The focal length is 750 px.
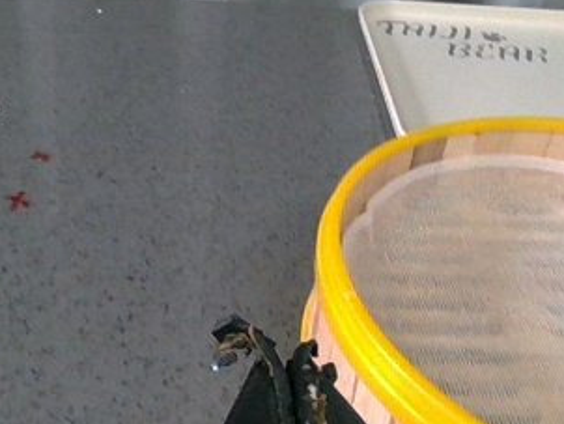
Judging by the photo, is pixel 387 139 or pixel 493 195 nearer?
pixel 493 195

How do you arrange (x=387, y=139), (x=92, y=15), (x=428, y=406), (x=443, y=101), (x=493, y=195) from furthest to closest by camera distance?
(x=92, y=15) → (x=443, y=101) → (x=387, y=139) → (x=493, y=195) → (x=428, y=406)

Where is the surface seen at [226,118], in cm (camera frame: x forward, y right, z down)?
(48.7, -3.7, -6.1)

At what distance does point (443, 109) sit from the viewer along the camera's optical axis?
524mm

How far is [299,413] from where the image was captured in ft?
0.279

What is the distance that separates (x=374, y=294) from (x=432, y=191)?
7.5 centimetres

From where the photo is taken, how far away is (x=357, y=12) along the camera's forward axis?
2.284ft

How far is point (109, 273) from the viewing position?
1.125 ft

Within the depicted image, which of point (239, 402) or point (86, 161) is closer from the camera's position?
point (239, 402)

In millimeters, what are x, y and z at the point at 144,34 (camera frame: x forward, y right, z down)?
(606, -113, -146)

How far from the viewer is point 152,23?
2.077ft

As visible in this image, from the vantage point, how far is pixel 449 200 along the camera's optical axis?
35.4 cm

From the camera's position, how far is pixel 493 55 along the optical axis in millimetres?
626

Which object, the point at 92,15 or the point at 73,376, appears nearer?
the point at 73,376

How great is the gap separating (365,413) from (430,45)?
459mm

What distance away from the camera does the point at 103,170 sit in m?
0.419

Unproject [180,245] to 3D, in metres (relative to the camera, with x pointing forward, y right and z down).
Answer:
(0.365, -0.051, 0.017)

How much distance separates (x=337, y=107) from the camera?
0.517 m

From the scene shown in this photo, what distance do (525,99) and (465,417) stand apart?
15.42 inches

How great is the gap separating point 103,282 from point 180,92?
21.3 cm

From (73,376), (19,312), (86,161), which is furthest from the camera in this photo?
(86,161)

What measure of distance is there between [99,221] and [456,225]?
17.5 centimetres

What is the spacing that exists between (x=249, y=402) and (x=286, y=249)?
286 millimetres
